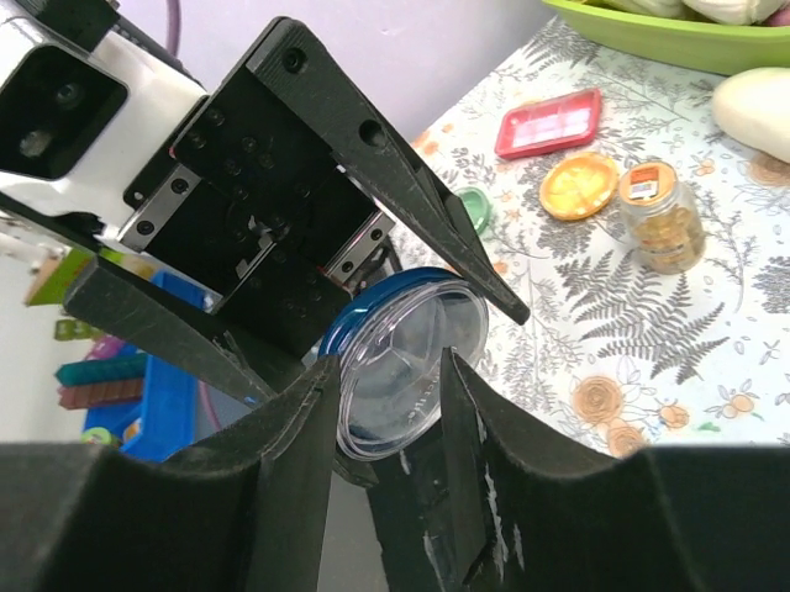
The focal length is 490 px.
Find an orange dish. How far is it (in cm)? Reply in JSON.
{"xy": [577, 188], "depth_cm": 47.8}
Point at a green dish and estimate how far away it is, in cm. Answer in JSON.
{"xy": [728, 49], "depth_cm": 38.9}
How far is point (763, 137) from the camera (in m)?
0.369
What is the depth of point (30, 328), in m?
1.010
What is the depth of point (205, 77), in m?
0.615
